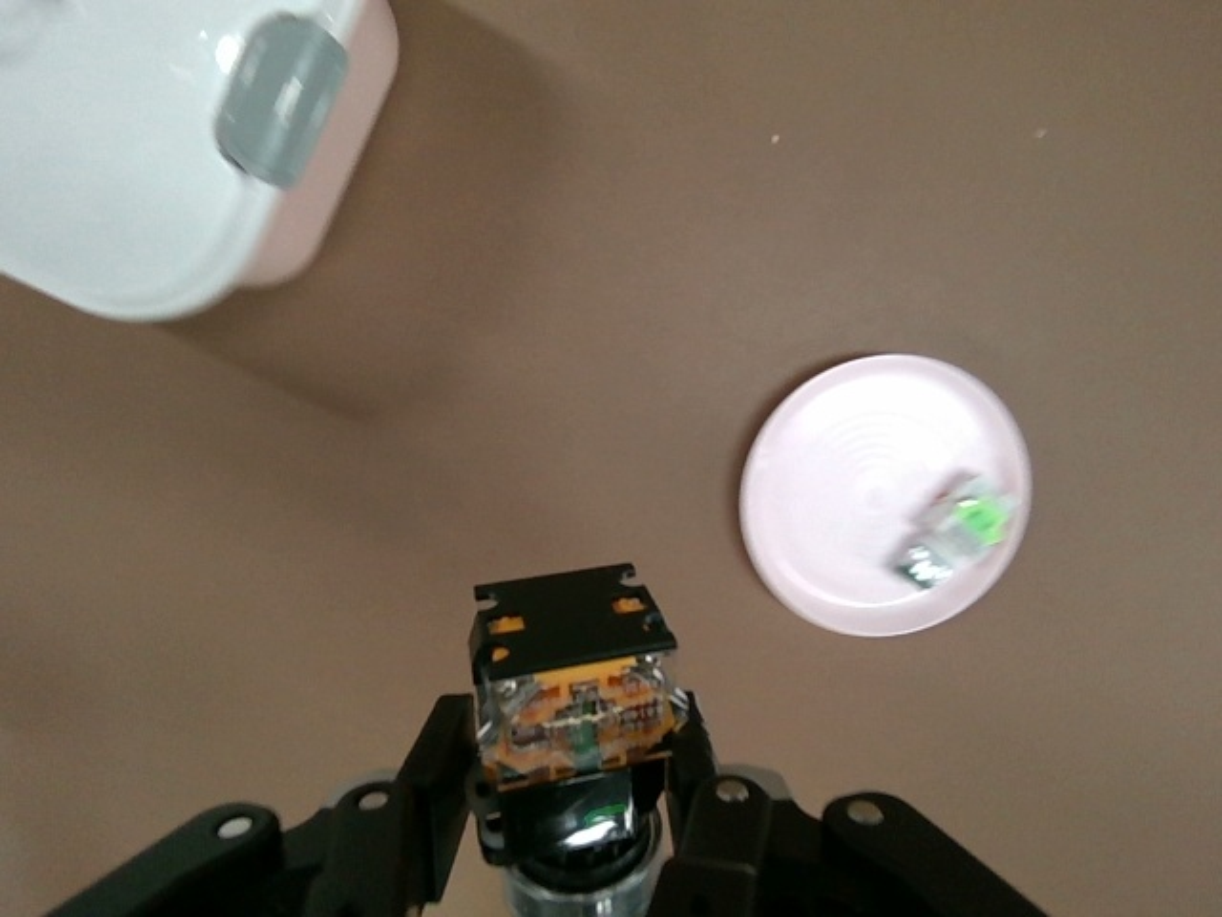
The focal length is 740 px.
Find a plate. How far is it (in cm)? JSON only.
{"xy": [860, 449], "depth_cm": 48.2}
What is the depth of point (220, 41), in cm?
30.1
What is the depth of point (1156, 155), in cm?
46.1
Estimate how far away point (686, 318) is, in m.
0.473
